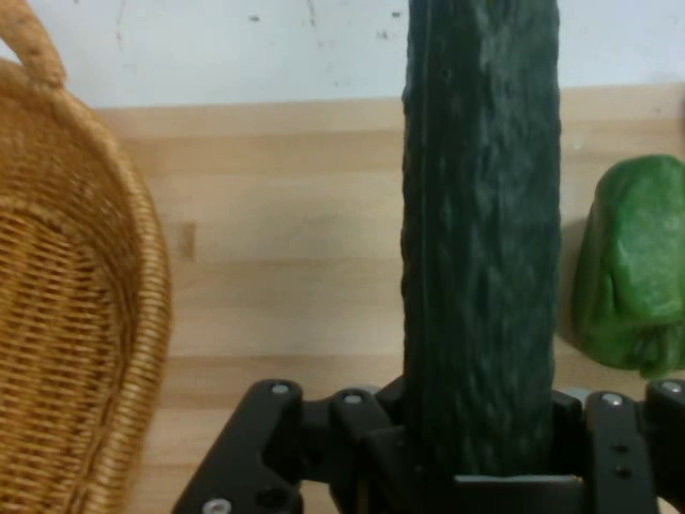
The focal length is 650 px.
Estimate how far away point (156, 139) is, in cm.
34.8
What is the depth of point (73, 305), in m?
0.319
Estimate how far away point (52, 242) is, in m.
0.330
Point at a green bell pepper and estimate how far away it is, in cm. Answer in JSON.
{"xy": [633, 269], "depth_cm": 24.1}
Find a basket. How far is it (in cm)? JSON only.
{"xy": [65, 320], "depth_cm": 31.7}
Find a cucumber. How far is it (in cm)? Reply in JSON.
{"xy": [483, 236], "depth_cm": 11.6}
